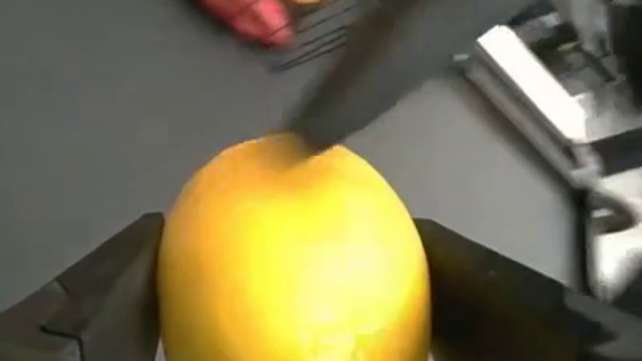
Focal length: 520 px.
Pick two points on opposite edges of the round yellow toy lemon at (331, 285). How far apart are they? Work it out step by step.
Actual span: about 4.6 cm
Opposite edges: (160, 285), (427, 285)
Span in the image = 427 - 160 = 267 px
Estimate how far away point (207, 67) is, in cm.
39.2
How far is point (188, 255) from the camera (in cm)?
8.7
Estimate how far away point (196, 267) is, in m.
0.085
